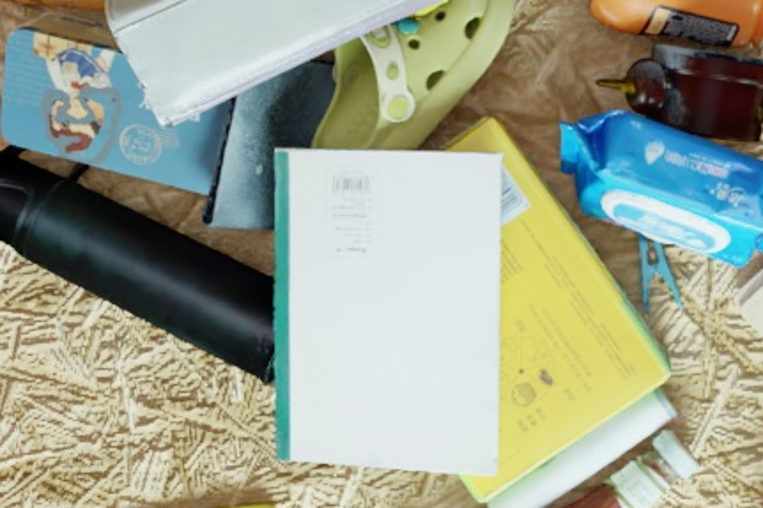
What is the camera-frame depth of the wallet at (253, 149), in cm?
108.4
